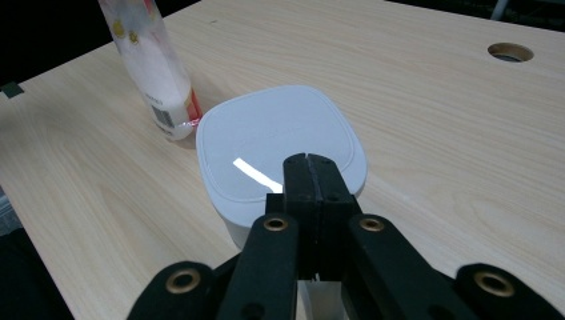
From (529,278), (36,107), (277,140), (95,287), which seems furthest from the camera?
(36,107)

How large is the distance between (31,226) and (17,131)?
0.568 ft

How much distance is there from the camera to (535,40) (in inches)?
15.07

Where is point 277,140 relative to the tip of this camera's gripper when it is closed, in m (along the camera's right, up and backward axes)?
(-0.011, 0.016, -0.027)

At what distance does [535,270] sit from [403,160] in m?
0.120

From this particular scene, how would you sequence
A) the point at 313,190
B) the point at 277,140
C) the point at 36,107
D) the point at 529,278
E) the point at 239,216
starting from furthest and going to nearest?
the point at 36,107 > the point at 529,278 > the point at 277,140 > the point at 239,216 > the point at 313,190

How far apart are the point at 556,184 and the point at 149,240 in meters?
0.340

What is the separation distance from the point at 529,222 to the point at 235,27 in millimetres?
474

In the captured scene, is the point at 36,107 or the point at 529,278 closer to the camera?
the point at 529,278

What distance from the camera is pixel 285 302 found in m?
0.049

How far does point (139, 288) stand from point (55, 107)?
31.6 centimetres

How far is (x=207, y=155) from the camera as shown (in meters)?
0.135

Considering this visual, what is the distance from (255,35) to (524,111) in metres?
0.373

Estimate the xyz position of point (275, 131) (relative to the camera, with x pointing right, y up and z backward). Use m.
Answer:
(-0.003, 0.014, -0.146)

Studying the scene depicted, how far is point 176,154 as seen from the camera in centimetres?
30.5

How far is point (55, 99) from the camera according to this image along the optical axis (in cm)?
40.4

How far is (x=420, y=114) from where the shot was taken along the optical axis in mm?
310

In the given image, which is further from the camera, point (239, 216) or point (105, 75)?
point (105, 75)

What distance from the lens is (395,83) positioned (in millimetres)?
349

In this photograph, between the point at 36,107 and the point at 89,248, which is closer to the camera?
the point at 89,248

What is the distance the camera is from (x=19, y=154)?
1.089ft

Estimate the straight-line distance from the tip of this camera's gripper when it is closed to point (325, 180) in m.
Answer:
0.024

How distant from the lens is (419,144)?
0.921 ft

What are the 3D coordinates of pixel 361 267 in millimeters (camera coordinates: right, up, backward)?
(18, -24, -64)

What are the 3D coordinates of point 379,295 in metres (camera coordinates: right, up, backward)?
(0.018, -0.026, -0.055)

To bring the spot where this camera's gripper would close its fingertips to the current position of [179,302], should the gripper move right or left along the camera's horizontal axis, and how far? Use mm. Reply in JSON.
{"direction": "left", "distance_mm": 27}

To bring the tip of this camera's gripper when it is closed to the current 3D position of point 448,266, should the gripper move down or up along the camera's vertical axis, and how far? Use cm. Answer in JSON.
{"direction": "down", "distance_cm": 6.9}
